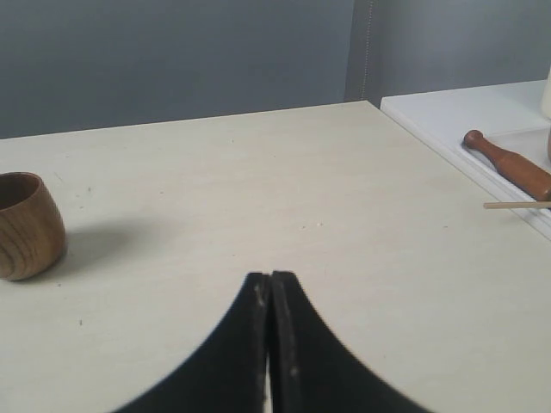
<question>What depth does the camera see the spot at pixel (232, 173) at? Measure in cm. Number only.</question>
<answer>52.4</answer>
<question>Relative to the camera, is the spot at pixel (211, 17) nearer than the spot at pixel (313, 380)? Reply YES or NO.</question>
<answer>NO</answer>
<question>What's the straight distance from the spot at pixel (232, 173) over to the spot at pixel (380, 66)? Measure in cm. Number only.</question>
<answer>65.2</answer>
<question>What is the distance between the spot at pixel (313, 380) and the spot at pixel (336, 288), measured point to point? Measure in cm. Number only.</question>
<answer>30.2</answer>
<question>Given the spot at pixel (380, 66) and the spot at pixel (336, 288), return the one closer to the camera.</question>
<answer>spot at pixel (336, 288)</answer>
<question>Need the farther of the spot at pixel (239, 46) and the spot at pixel (517, 372) from the camera.</question>
<answer>spot at pixel (239, 46)</answer>
